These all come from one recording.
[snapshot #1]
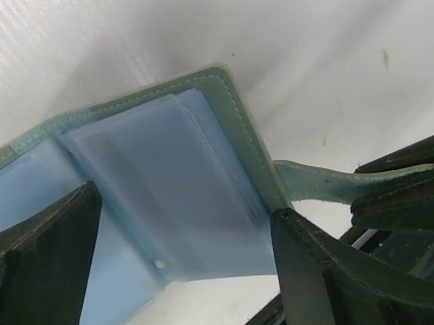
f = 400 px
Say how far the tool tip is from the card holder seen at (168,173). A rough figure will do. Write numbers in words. Two centimetres
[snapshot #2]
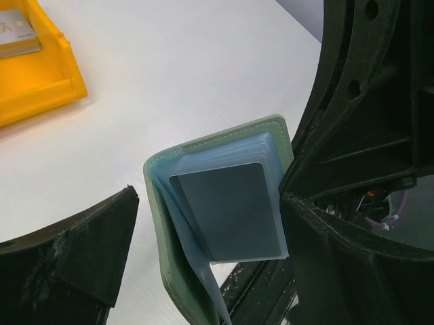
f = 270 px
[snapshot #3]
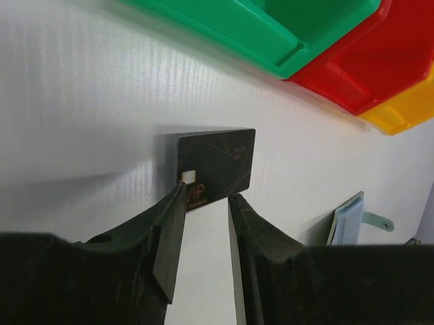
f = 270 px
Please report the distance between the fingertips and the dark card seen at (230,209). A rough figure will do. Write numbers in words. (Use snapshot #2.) Two centimetres
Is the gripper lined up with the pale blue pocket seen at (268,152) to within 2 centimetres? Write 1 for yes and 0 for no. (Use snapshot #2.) 0
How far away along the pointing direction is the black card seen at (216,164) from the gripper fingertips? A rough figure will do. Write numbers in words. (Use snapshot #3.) Four centimetres
